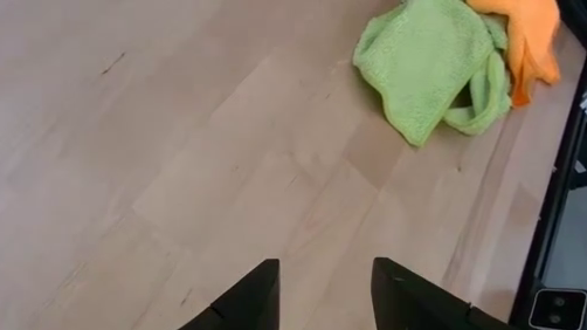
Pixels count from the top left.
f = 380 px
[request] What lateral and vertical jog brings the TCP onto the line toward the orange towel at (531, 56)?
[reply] 24 cm right, then 8 cm up
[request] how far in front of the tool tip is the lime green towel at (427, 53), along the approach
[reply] 28 cm
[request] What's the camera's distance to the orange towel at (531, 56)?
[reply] 38 cm
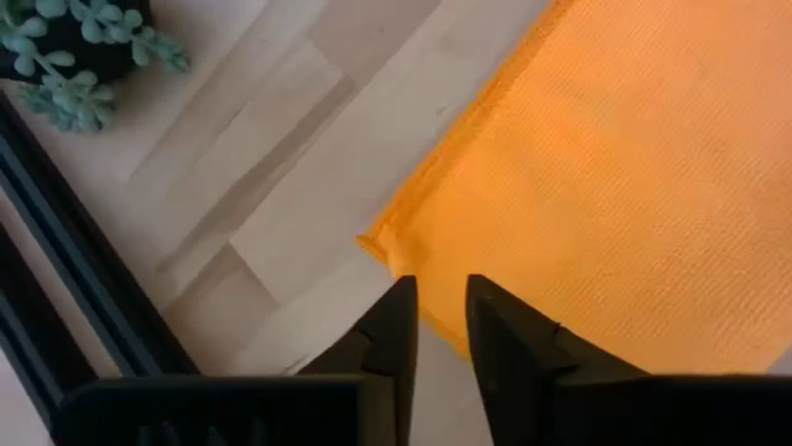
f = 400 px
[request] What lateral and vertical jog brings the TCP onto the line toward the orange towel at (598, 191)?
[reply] 7 cm right, then 1 cm up
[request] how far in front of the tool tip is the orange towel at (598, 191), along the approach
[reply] 7 cm
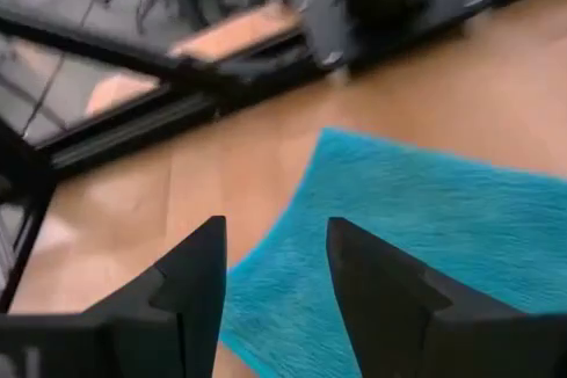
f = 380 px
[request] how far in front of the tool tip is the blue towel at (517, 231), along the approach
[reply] 6 cm
